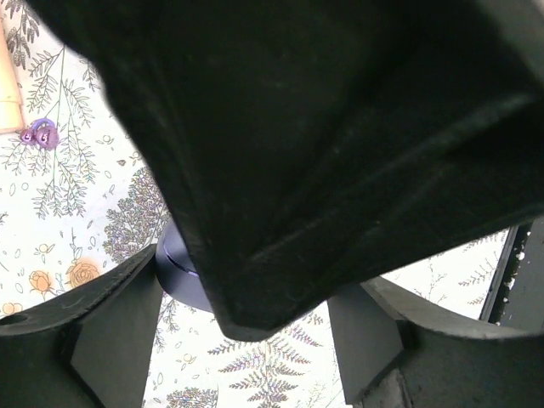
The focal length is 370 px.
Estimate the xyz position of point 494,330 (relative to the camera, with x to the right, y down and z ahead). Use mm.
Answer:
(43, 24, 72)

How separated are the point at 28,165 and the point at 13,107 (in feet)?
0.16

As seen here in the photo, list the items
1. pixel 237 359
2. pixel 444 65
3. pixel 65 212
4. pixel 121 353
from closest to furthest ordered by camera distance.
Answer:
pixel 444 65 < pixel 121 353 < pixel 65 212 < pixel 237 359

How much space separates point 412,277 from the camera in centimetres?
32.9

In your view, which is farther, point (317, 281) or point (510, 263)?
point (510, 263)

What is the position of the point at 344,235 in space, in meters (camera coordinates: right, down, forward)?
(0.013, 0.006, 0.069)

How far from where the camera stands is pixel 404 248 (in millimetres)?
67

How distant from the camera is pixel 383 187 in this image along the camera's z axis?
62 mm

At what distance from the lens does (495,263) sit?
13.14 inches

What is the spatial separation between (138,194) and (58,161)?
0.241 ft

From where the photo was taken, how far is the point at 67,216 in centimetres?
30.4

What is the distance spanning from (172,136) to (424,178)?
0.04 meters

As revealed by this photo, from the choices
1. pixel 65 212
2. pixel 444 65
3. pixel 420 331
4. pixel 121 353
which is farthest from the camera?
pixel 65 212

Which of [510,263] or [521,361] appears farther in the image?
[510,263]

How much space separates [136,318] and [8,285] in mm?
278

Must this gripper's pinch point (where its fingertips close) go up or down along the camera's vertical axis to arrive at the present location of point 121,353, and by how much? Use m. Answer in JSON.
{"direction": "down", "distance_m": 0.020}

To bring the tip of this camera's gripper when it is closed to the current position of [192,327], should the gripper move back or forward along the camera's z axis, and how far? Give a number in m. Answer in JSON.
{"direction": "forward", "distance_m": 0.170}

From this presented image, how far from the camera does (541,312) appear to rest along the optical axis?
1.112ft

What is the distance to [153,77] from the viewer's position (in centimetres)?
4.4

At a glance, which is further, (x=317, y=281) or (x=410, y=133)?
(x=317, y=281)

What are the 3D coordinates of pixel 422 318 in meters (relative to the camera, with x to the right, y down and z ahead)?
(0.032, 0.024, 0.078)

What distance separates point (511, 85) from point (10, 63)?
0.35 metres

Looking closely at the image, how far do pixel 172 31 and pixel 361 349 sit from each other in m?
0.09

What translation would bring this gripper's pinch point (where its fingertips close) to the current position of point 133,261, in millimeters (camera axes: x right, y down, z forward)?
(-34, -1, -31)

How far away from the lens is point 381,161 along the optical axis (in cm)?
5.6

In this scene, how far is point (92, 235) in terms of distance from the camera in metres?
0.31

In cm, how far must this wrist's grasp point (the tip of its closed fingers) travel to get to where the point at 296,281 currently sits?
7.5
